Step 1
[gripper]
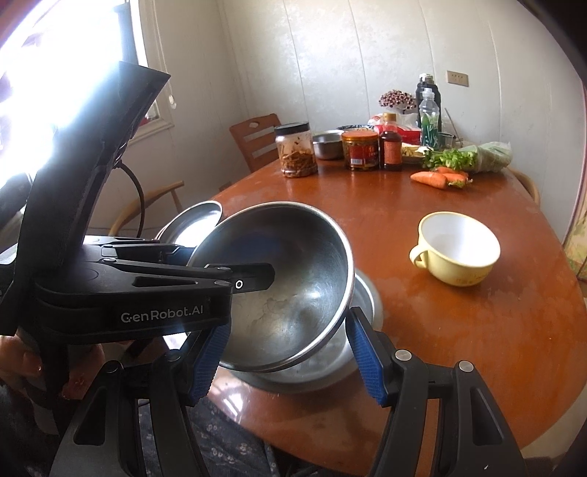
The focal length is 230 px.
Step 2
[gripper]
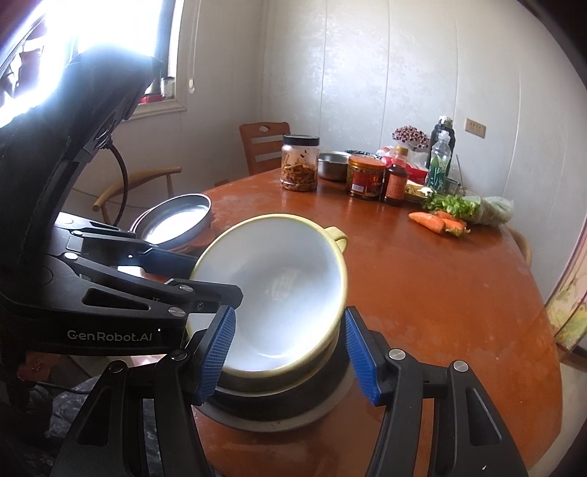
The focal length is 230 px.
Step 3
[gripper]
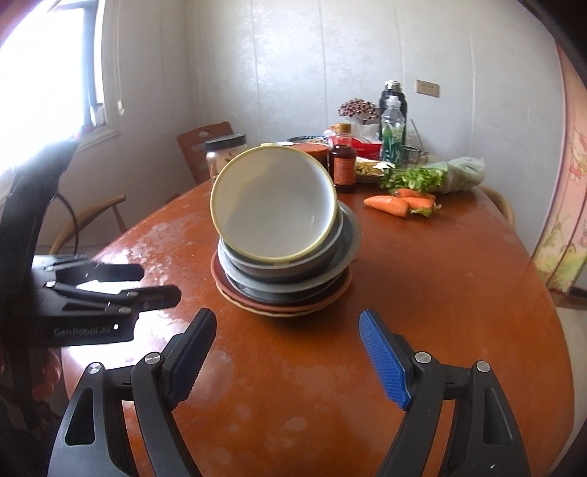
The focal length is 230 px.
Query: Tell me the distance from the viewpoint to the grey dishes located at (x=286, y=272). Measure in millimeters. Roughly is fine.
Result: 184 millimeters
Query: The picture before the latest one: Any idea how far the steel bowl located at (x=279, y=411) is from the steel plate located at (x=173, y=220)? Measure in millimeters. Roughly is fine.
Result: 347 millimeters
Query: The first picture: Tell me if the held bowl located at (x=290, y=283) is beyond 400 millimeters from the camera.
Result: No
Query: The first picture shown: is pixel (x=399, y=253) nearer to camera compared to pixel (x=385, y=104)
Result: Yes
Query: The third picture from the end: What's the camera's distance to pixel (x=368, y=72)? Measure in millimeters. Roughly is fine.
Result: 900 millimeters
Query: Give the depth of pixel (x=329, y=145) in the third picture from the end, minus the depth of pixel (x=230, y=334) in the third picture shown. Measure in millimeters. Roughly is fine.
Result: 401 millimeters
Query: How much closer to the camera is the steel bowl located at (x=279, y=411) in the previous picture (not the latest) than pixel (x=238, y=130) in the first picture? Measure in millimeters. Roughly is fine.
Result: 1029 millimeters
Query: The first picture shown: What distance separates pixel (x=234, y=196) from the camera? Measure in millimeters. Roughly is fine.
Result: 551 millimeters
